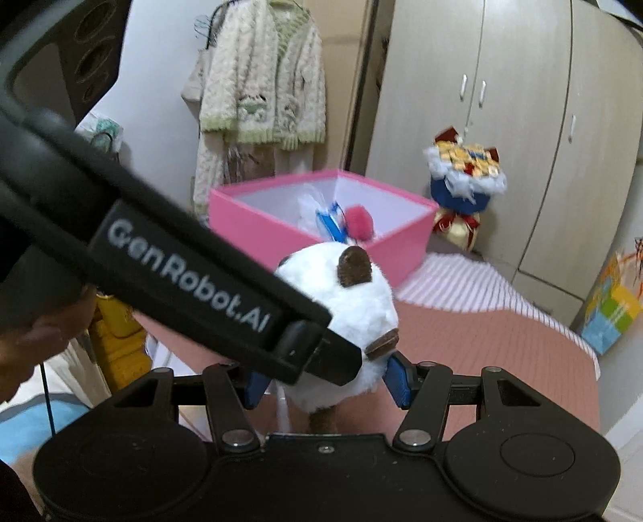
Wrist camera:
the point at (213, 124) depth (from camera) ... 0.89 metres
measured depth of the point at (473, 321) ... 0.38 metres
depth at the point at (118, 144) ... 1.05 metres
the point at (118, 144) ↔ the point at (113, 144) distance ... 0.03 metres
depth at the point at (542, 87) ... 0.67 metres
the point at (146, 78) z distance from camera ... 1.02 metres
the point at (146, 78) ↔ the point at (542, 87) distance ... 1.72 metres
